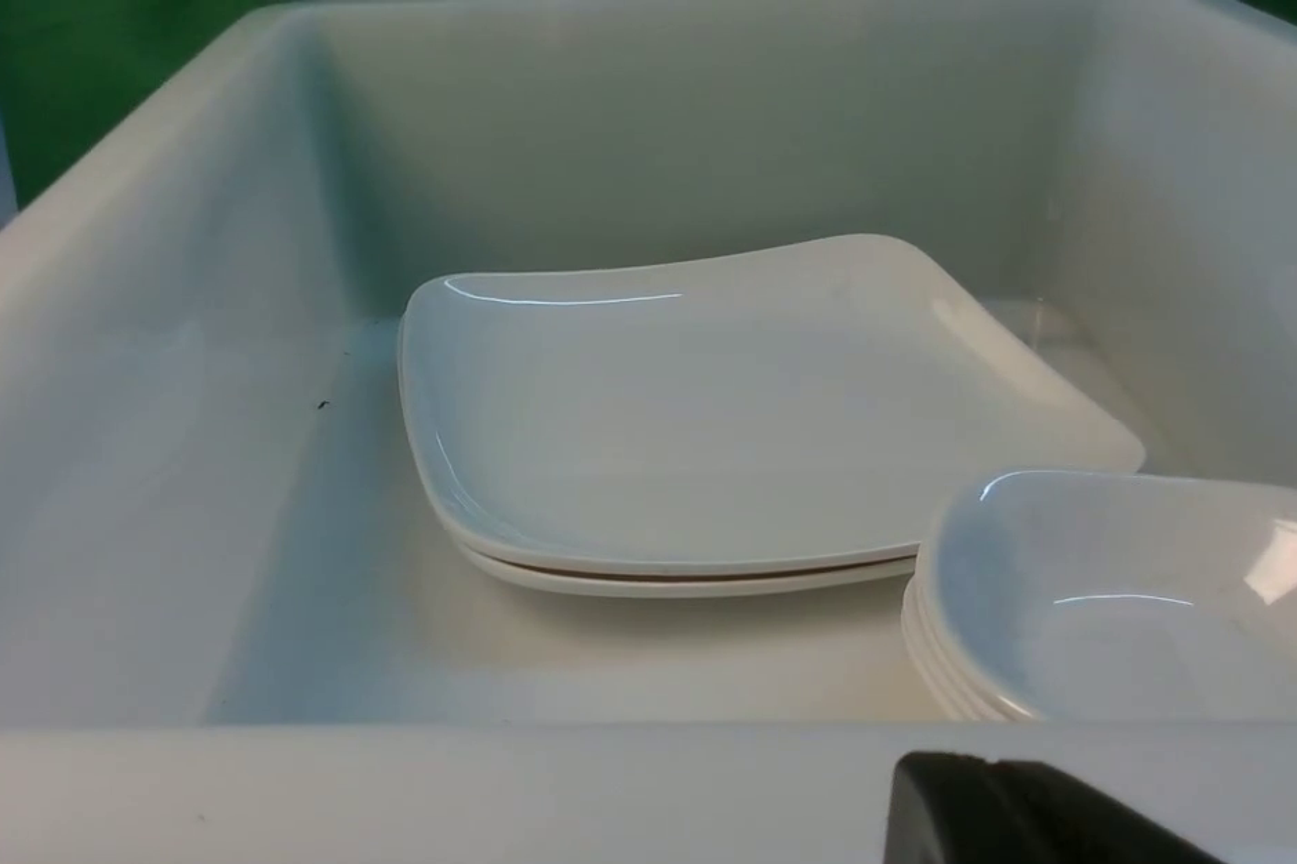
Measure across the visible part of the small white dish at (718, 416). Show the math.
Real size ≈ 23.8 cm
Edge pixels: (412, 445), (1061, 379)
Size in the image = √((1061 - 412)² + (445 - 379)²) = 652 px
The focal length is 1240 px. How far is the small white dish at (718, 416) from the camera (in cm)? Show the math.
Distance = focal length × real size / size in the image = 1240 × 23.8 / 652 = 45.3 cm
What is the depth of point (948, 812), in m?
0.101
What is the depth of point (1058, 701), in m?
0.321
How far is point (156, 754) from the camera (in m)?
0.150
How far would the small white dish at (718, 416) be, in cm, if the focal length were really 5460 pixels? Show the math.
Distance = focal length × real size / size in the image = 5460 × 23.8 / 652 = 199.3 cm
